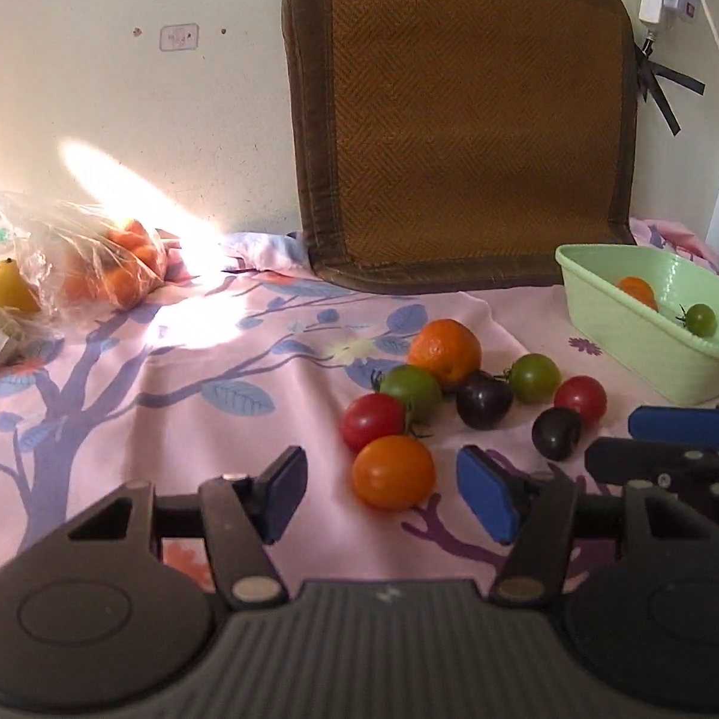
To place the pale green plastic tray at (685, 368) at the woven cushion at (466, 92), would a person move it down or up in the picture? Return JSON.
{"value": "up"}
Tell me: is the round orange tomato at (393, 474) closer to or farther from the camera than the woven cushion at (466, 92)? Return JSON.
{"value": "closer"}
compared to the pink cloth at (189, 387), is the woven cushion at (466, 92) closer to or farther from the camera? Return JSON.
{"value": "farther"}
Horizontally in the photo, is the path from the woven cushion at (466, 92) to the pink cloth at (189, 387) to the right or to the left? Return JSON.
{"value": "left"}
